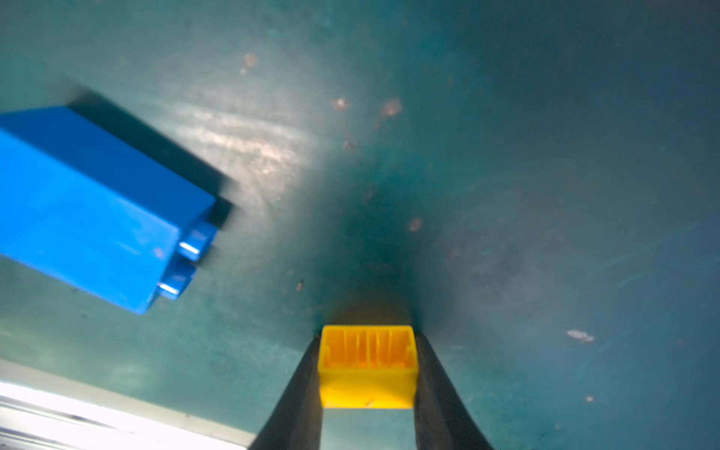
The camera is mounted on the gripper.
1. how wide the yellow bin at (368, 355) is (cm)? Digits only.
3.1
